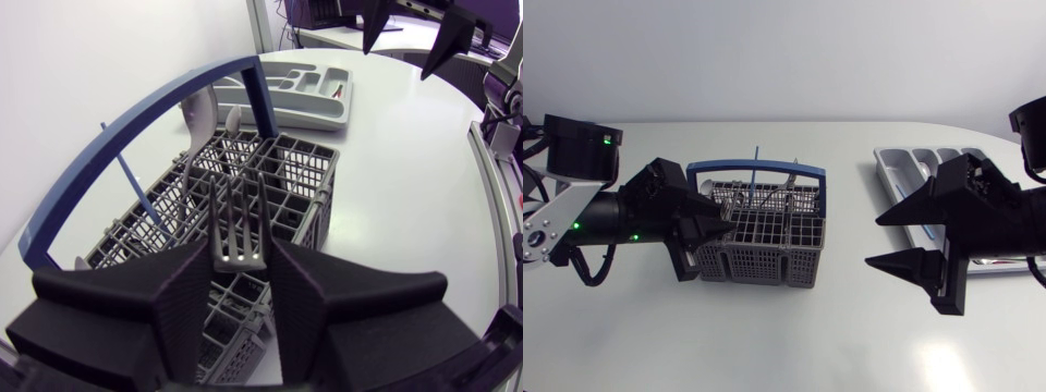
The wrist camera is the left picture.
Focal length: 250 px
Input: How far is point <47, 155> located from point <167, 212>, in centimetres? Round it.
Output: It's about 53 centimetres.
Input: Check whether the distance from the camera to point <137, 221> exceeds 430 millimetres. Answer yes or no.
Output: no
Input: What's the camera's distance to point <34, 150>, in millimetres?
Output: That's 401 millimetres.
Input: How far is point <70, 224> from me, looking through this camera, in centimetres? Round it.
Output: Looks like 37 centimetres.
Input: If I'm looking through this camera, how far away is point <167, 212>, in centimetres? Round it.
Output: 20 centimetres or so.
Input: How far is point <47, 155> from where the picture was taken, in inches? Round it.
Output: 17 inches, roughly.
